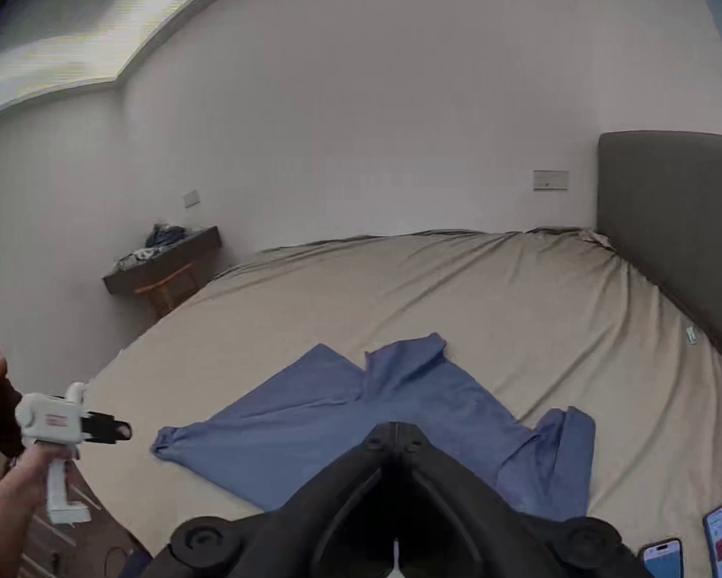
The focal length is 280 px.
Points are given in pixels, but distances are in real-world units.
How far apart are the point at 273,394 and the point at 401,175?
112.5 centimetres

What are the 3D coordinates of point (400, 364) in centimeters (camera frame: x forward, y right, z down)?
(54.3, 7.8, 15.1)

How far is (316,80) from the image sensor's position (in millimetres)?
1161

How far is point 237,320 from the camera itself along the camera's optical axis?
0.891 m

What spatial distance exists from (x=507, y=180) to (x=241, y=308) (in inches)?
49.51

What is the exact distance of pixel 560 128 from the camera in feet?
2.960

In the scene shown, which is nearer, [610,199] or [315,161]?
[610,199]

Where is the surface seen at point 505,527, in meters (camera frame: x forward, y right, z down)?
(0.041, 0.031, 0.054)

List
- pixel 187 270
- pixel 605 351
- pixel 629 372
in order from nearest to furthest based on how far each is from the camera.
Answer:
pixel 629 372 < pixel 605 351 < pixel 187 270

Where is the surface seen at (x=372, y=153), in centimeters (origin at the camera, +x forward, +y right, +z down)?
(126.5, 4.0, -66.1)

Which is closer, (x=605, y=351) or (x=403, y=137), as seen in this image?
(x=605, y=351)

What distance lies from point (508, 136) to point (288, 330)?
120.3cm

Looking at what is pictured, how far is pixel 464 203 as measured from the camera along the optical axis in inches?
48.46

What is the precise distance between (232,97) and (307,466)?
72.26 inches

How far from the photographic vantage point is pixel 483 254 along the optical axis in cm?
98.1

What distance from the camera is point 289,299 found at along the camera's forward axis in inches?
37.75

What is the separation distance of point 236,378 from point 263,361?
0.080 m

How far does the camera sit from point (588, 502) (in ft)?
0.634

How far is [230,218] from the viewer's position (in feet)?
5.576

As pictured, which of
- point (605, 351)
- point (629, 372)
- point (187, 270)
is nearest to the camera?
point (629, 372)

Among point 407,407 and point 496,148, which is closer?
point 407,407

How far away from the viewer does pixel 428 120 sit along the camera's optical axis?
1.107m

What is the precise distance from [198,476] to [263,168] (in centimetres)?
152.4
